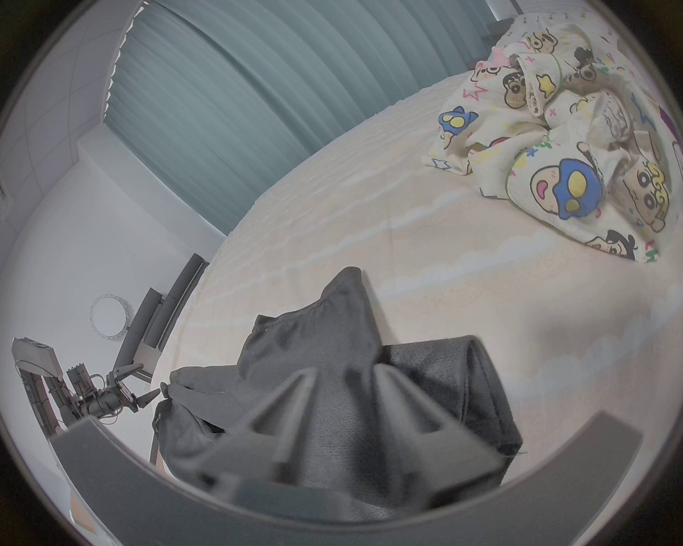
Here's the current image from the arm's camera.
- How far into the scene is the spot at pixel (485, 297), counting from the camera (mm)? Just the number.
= 90
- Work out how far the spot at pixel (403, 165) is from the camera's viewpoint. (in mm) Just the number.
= 234
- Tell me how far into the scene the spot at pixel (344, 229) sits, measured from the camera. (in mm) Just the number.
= 227
